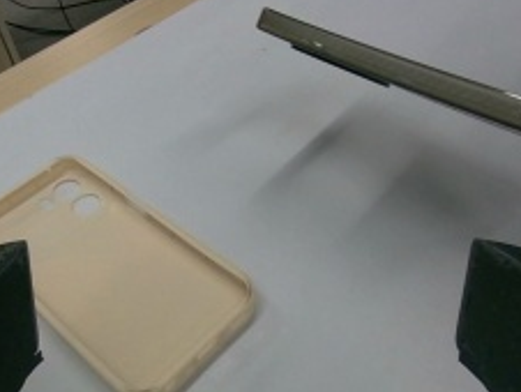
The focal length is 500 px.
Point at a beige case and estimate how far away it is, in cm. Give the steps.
Location: (144, 300)
Endpoints: (53, 327), (162, 218)
Size in pixels = √((162 - 53)² + (327 - 218)²) = 154 px
Real size ≈ 8.3 cm
Distance from the camera = focal length × real size / size in pixels = 500 × 8.3 / 154 = 26.9 cm
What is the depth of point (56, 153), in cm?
34.6
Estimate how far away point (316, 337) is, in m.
0.230
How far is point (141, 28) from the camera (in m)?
0.505
